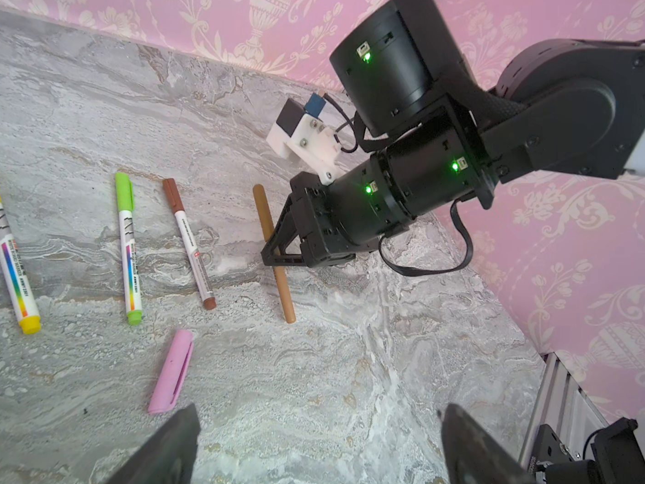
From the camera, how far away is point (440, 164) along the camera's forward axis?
202 millimetres

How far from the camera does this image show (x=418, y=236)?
58.2 centimetres

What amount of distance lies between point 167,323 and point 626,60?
325 millimetres

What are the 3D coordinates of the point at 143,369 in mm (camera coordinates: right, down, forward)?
(-133, 89, 228)

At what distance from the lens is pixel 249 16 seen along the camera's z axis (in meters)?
0.526

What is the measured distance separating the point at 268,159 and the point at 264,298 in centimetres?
21.4

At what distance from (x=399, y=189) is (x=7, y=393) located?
27.4 centimetres

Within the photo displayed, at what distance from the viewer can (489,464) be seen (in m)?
0.069

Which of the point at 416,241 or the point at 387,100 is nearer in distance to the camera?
the point at 387,100

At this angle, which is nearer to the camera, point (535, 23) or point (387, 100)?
point (387, 100)

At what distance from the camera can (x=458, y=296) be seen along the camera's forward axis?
21.40 inches

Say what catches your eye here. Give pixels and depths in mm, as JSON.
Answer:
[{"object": "tan pen", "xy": [283, 295], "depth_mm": 321}, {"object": "loose pink cap", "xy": [171, 373], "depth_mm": 227}]

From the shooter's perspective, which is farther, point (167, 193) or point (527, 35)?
point (527, 35)

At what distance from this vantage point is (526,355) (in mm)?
564

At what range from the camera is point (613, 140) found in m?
0.162

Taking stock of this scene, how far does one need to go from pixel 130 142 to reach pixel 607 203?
2.430ft

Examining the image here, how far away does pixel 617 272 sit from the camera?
551mm

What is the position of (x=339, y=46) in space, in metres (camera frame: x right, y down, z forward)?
(0.010, -0.111, 0.189)
